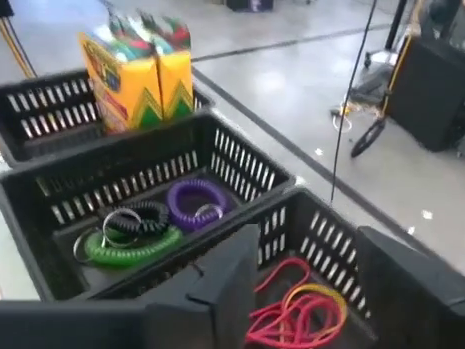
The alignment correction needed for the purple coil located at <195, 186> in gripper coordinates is 84 mm to the left and 44 mm down.
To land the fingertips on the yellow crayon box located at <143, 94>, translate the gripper 117 mm to the left, 32 mm up and 158 mm forward.
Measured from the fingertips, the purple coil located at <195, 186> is 186 mm away.
